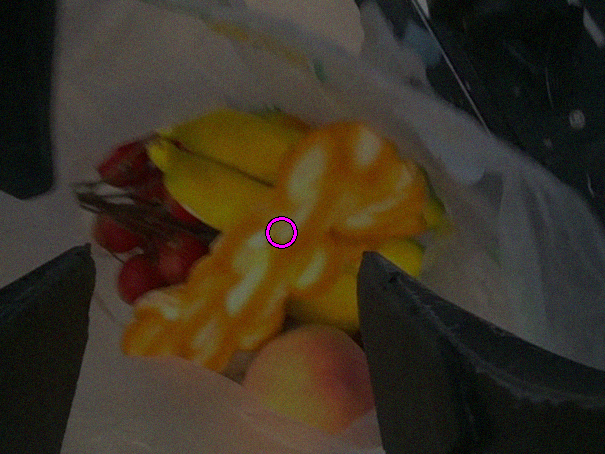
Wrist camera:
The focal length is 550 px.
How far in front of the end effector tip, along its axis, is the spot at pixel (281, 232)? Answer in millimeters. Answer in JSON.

{"value_mm": 85}

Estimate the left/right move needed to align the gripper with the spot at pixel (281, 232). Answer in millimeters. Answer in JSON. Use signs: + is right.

{"right_mm": 21}

